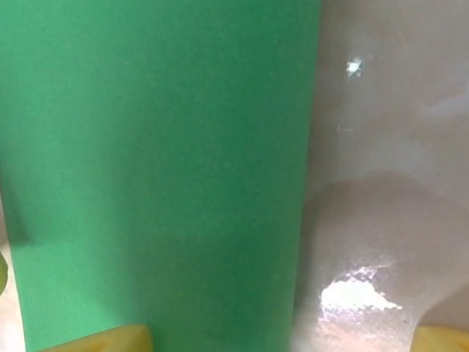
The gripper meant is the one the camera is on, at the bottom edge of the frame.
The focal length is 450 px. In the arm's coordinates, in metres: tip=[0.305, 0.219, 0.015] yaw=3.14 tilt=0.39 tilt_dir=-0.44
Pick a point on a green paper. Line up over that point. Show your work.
Green paper: at (145, 23)
Going straight down, the gripper lands at: (285, 346)
Offset right in the picture ≈ -0.020 m
Offset up in the picture ≈ 0.063 m
Picture right, in the arm's axes = (cos(yaw), sin(yaw)) = (cos(3.14), sin(3.14)) = (-1.000, 0.002)
Picture up, in the arm's axes = (-sin(yaw), cos(yaw)) = (-0.002, -1.000)
Move = offset right × picture right + offset up × picture up = -0.020 × (-1.000, 0.002) + 0.063 × (-0.002, -1.000) = (0.020, -0.063) m
Goal = tip + move = (0.305, 0.219) + (0.020, -0.063) = (0.325, 0.156) m
Length of the move = √(0.020² + (-0.063)²) = 0.066 m
Lined up before moving (within 0.02 m)? 0.066 ≥ 0.02, so no
